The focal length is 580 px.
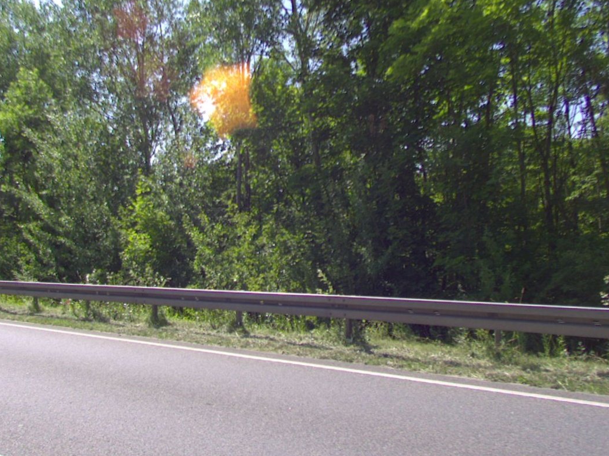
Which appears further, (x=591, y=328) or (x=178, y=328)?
(x=178, y=328)

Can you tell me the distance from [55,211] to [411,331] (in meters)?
12.7

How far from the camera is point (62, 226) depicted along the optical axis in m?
15.5

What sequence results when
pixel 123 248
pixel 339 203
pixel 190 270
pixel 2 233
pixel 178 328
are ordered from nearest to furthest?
pixel 178 328 < pixel 339 203 < pixel 190 270 < pixel 123 248 < pixel 2 233

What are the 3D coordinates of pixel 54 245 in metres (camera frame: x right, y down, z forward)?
(-8.37, 0.55, 18.59)

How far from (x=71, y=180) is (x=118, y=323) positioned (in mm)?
9609

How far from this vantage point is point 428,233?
40.1 ft

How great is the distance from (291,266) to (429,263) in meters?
2.88

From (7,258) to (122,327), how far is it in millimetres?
10410

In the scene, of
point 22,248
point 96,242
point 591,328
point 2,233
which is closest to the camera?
point 591,328

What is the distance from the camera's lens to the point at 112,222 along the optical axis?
1844cm

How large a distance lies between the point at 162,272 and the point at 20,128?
9961mm

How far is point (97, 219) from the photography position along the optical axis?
16.9 meters

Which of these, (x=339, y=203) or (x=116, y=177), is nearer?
(x=339, y=203)

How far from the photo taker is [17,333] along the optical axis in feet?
33.5

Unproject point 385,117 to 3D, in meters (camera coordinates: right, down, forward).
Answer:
(1.59, -2.15, 12.11)

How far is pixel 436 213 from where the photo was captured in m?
12.7

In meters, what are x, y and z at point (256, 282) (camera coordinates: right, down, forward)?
(-1.08, 1.19, 12.96)

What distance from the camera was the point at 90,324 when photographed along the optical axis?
10.8 metres

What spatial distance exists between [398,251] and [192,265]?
665 cm

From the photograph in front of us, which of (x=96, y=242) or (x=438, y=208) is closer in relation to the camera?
(x=438, y=208)

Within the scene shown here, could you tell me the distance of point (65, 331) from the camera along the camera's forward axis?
10529 mm

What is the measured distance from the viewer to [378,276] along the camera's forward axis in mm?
11484
